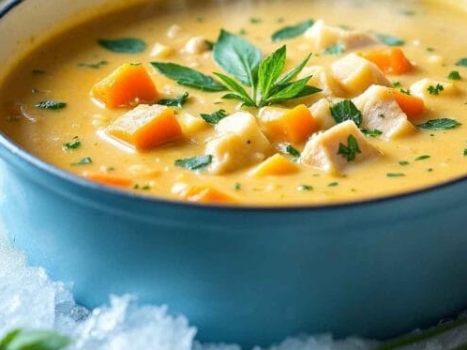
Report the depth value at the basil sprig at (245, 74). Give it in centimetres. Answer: 68.7 cm.
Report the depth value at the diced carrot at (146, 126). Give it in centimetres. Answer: 65.2 cm.
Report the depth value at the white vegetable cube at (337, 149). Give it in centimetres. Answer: 63.8 cm.
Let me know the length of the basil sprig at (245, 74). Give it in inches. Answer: 2.4 in.
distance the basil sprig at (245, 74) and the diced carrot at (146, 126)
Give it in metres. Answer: 0.052 m.
